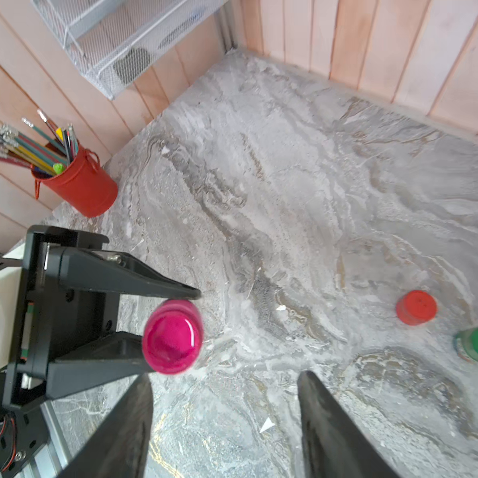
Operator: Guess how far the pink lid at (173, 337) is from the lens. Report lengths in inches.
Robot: The camera is 6.1 inches from the pink lid at (173, 337).
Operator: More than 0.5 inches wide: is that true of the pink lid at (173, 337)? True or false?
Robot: True
